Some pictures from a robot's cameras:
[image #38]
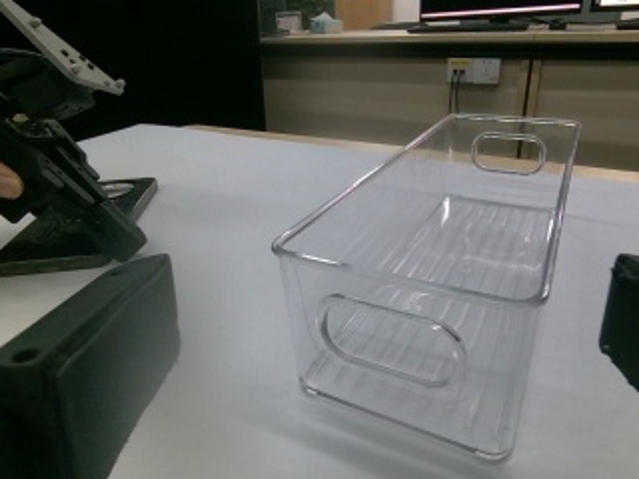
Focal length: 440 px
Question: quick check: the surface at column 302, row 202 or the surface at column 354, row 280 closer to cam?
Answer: the surface at column 354, row 280

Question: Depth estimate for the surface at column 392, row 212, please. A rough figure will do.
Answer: 267 millimetres

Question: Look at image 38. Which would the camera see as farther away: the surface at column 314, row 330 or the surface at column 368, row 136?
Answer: the surface at column 368, row 136

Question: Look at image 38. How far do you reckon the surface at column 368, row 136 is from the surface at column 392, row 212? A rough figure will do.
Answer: 1516 millimetres

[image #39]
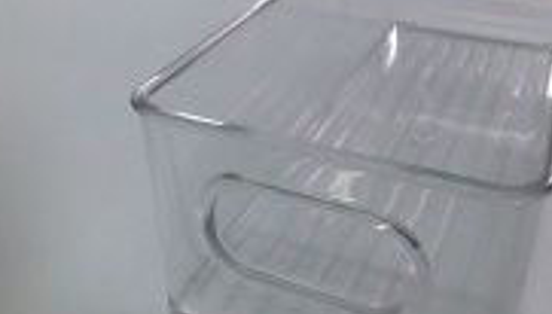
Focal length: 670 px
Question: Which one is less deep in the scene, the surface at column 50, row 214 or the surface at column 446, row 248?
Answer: the surface at column 446, row 248

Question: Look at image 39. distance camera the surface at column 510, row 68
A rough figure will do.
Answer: 338 millimetres

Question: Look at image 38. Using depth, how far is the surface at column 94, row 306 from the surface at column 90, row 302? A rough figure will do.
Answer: 2 millimetres

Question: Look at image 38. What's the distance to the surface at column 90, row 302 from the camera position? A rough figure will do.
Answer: 70 millimetres

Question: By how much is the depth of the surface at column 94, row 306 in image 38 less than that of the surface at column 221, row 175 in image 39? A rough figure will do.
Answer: 92 millimetres

